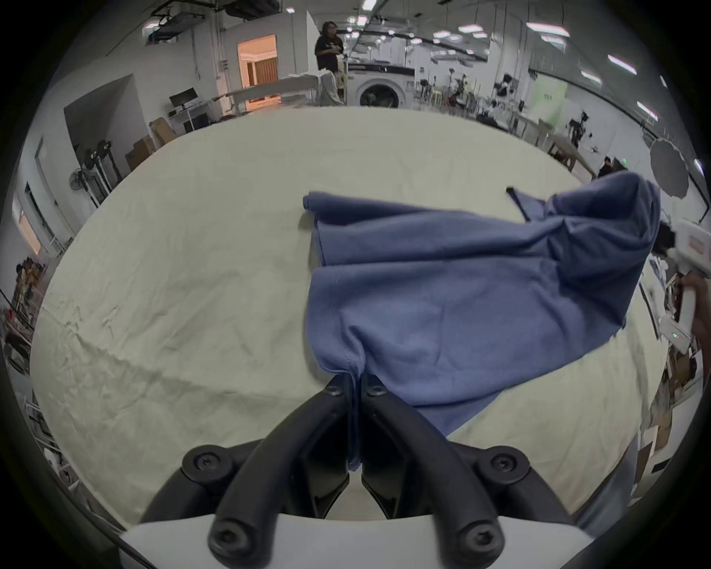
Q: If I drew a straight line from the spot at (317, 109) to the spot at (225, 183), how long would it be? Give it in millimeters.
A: 619 millimeters
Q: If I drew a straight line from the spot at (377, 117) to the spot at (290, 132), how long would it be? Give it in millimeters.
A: 276 millimeters
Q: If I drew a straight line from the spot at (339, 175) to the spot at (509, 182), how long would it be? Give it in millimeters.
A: 321 millimeters
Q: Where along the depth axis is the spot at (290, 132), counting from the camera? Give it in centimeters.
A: 39.4 centimeters
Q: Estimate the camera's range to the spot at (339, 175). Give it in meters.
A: 0.256 meters
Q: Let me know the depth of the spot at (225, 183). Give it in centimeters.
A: 25.2 centimeters
